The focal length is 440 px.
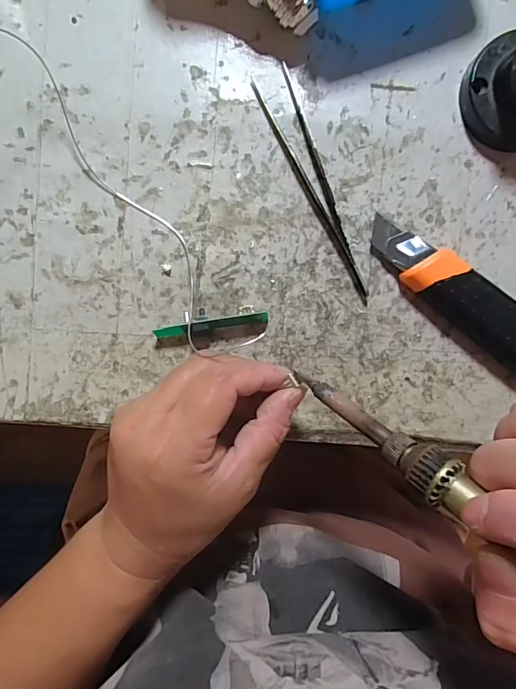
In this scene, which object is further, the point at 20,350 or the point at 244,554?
the point at 244,554

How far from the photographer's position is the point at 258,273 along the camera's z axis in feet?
0.80

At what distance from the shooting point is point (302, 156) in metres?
0.24

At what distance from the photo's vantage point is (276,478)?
1.103 ft

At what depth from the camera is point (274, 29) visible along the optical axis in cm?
23.6

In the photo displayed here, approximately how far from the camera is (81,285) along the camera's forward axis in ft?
0.80

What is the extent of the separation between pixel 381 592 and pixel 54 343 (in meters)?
0.23

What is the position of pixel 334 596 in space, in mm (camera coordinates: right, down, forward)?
(44, 145, 252)

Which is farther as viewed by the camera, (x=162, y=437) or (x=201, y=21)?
(x=201, y=21)

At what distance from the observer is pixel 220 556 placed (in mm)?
274

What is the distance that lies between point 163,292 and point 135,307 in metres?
0.02

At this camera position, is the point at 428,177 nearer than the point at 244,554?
Yes

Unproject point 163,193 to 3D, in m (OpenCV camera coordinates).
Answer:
(-0.052, -0.083, 0.241)

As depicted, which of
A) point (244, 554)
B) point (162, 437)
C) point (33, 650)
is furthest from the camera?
point (244, 554)

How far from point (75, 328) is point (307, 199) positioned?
0.483ft

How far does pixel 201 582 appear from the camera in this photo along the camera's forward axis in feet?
0.85

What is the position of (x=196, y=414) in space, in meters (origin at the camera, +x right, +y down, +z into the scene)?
(-0.026, 0.030, 0.190)

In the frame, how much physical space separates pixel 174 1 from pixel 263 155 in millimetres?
94

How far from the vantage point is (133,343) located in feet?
0.81

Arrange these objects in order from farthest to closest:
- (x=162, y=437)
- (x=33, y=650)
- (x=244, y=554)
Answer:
1. (x=244, y=554)
2. (x=33, y=650)
3. (x=162, y=437)

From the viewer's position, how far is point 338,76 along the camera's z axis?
0.24m

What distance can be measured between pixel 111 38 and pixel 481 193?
218mm

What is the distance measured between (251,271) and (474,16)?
0.597 ft
